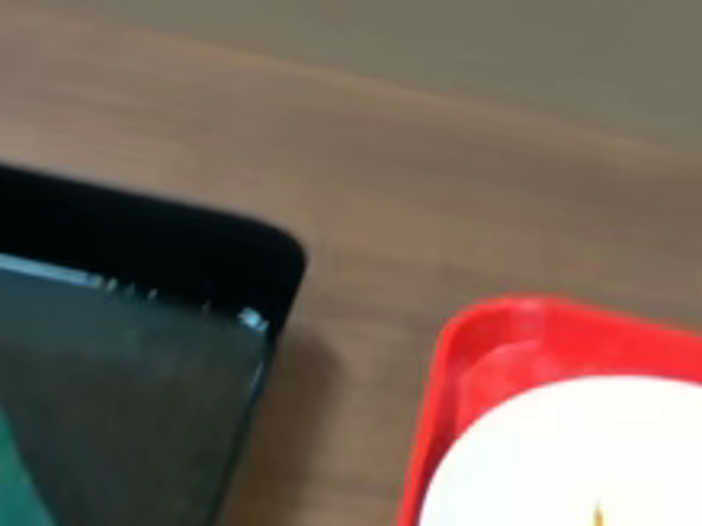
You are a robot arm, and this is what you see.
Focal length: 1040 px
From the lens, pixel (341,126) is about 0.559 m away.
Between pixel (8,62) and pixel (495,341), the one that comes first in depth is pixel (495,341).
Of pixel (331,489) and pixel (229,136), the one in front from the camera's view is pixel (331,489).
Relative to the camera, pixel (286,277) sits at a depth of 0.386 m.
Pixel (495,341) and pixel (341,126) are 0.190 m apart.
The segment joining pixel (229,136) and pixel (286,277) has a length of 0.162 m.
